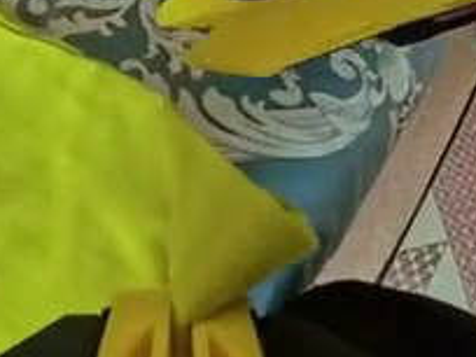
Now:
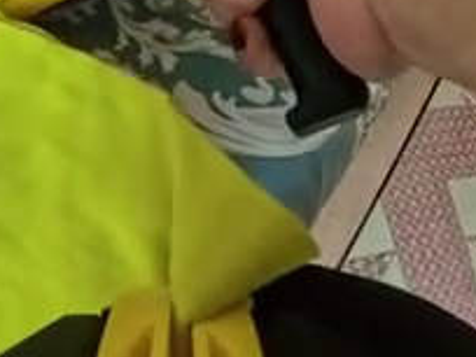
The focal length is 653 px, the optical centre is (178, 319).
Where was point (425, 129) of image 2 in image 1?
[474, 116]
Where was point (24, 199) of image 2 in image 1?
[59, 210]
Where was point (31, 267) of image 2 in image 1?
[54, 273]
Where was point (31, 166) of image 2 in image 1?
[65, 178]
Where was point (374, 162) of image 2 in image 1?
[420, 152]
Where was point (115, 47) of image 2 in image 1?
[145, 57]
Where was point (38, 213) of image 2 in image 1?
[73, 223]
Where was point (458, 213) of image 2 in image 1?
out of view
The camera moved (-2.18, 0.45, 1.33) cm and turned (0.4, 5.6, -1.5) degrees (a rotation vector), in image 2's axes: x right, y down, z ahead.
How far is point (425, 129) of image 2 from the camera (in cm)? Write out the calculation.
Match in image 1: (474, 116)
Lens distortion: too large to triangulate
Depth ≈ 151.6 cm
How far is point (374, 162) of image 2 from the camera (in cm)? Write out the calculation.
Match in image 1: (420, 152)
Lens distortion: too large to triangulate
Depth ≈ 147.5 cm
